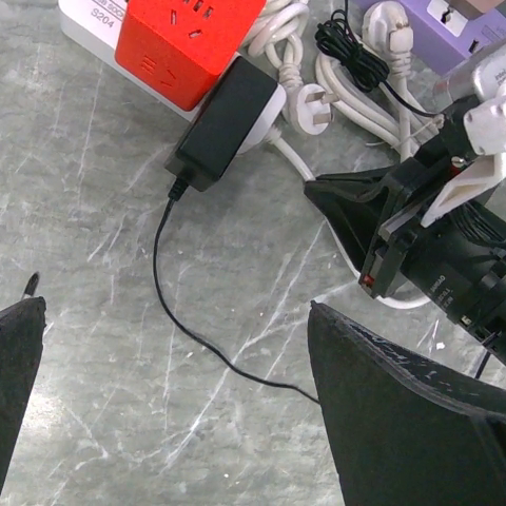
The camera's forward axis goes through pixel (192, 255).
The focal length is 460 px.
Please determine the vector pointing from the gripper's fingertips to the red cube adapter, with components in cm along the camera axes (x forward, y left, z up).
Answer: [8.6, -0.1, 13.1]
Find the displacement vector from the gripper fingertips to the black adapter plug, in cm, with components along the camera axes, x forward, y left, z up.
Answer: [10.9, -1.5, 7.9]
